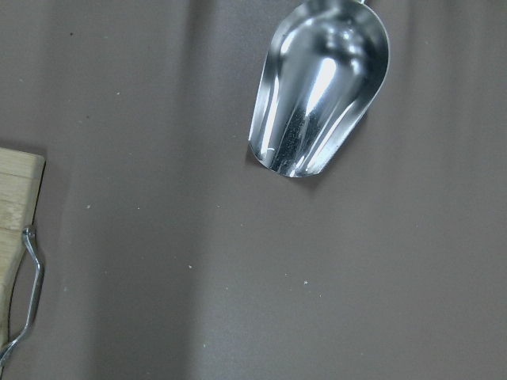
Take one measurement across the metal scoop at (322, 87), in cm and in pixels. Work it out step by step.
Physical span ~ 9.3 cm
Edges: (262, 71), (372, 101)
Span in pixels = sqrt((372 - 262)**2 + (101 - 71)**2) = 114 px
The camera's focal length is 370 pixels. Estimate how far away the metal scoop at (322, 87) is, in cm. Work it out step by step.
Distance = focal length * physical span / span in pixels = 370 * 9.3 / 114 = 30.2 cm
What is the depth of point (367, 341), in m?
0.326
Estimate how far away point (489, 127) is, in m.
0.337
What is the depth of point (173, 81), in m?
0.328
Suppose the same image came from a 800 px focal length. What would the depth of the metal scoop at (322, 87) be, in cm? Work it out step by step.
Distance = focal length * physical span / span in pixels = 800 * 9.3 / 114 = 65.3 cm
